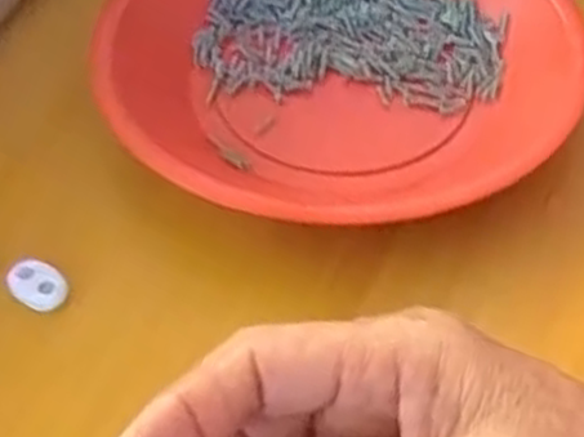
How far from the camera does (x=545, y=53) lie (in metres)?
0.392

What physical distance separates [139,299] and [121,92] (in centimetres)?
7.9

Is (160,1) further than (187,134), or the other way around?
(160,1)

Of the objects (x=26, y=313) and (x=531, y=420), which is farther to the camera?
(x=26, y=313)

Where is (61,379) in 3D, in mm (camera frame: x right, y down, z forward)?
(-75, 52, 324)

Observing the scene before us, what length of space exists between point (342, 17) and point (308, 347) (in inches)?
9.13

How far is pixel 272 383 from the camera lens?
0.227 metres

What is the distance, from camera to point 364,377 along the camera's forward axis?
22.4cm

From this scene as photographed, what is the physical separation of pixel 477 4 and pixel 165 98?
0.480 feet

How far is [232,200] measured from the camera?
0.335 meters

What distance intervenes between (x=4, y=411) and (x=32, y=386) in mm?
12

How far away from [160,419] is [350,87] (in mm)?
213

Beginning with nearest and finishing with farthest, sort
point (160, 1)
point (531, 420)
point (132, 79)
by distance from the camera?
point (531, 420) → point (132, 79) → point (160, 1)

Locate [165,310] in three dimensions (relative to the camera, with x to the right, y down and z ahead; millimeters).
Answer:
(-43, 31, 337)

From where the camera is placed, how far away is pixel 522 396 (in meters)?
0.217

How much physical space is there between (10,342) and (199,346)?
2.44 inches

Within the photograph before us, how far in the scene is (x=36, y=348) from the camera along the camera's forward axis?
12.98 inches

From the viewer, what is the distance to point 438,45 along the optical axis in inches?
16.20

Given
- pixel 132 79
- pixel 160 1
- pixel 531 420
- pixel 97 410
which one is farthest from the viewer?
pixel 160 1

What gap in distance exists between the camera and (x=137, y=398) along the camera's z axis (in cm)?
31.8

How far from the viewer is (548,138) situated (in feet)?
1.171

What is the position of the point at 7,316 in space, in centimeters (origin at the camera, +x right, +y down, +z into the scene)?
(-9.5, 3.3, 33.5)

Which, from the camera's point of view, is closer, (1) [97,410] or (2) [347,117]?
(1) [97,410]
